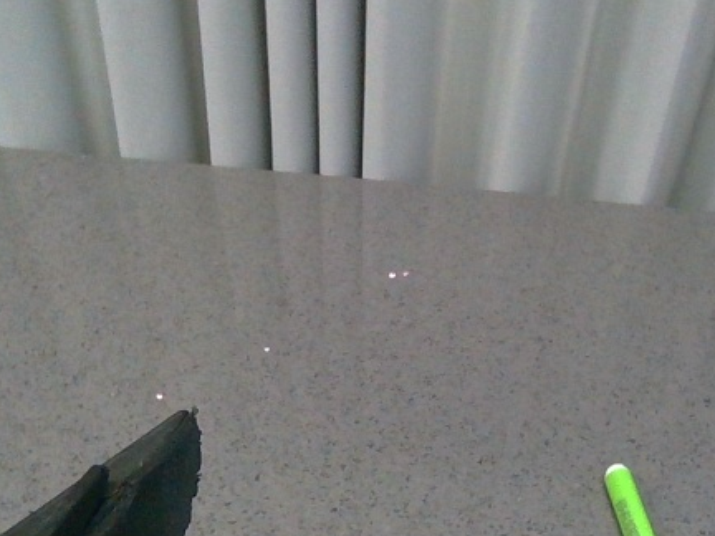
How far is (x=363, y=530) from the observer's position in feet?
1.101

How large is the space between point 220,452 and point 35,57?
1.773ft

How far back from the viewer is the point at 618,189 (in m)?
0.680

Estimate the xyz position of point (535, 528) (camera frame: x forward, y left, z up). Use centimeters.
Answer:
(33.4, -9.3, -13.7)

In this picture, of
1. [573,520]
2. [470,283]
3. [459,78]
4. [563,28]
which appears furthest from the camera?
[459,78]

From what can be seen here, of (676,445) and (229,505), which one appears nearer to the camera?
(229,505)

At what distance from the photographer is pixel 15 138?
76.8 centimetres

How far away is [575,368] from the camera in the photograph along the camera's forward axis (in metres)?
0.445

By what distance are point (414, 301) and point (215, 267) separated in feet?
0.560

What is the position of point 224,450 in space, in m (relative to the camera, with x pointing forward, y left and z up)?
(0.385, 0.077, -0.106)

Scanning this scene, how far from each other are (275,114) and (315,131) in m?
0.044

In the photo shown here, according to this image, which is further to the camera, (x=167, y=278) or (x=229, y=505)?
(x=167, y=278)

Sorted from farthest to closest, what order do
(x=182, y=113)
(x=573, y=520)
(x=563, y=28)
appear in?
(x=182, y=113), (x=563, y=28), (x=573, y=520)

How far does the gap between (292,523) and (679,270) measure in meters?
0.404

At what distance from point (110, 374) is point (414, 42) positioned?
40.7cm

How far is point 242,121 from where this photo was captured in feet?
2.304

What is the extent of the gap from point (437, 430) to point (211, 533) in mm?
142

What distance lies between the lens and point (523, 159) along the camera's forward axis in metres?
0.679

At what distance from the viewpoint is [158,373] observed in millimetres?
446

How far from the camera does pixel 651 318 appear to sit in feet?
1.625

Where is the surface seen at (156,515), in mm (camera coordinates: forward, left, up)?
(85, 26, -32)

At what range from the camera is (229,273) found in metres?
0.554

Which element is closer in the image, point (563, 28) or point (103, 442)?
point (103, 442)
